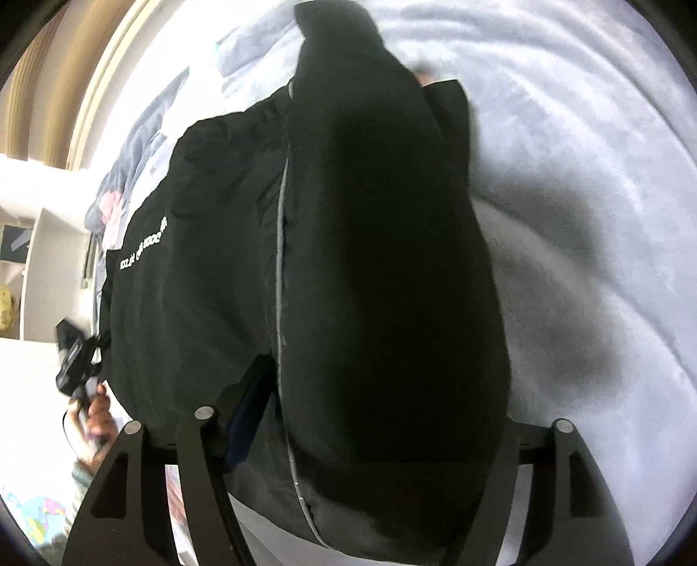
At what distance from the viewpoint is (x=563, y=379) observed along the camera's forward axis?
0.318 ft

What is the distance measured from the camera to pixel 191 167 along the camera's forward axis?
182mm

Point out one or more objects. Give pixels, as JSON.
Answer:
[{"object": "pale fleece bed cover", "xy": [588, 174]}, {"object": "bulky sleeve", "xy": [384, 218]}]

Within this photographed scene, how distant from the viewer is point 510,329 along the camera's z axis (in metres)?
0.116

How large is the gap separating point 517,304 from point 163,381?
226mm

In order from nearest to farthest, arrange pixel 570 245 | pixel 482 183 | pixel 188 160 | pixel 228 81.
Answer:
1. pixel 570 245
2. pixel 482 183
3. pixel 188 160
4. pixel 228 81

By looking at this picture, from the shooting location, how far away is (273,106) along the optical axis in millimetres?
179

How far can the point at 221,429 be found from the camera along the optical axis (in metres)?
0.067

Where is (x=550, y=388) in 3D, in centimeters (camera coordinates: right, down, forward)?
(10.2, 5.0, 10.0)

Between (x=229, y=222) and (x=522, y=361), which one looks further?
(x=229, y=222)

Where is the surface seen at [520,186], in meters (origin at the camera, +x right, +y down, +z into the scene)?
(0.093, -0.056, 0.116)

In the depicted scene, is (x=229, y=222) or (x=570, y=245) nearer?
(x=570, y=245)

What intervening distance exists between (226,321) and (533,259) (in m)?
0.175

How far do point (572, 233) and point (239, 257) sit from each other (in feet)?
0.637

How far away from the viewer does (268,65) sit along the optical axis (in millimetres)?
260

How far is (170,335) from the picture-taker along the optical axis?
15.6cm

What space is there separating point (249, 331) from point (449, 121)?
0.175 m

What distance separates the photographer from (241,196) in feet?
0.561
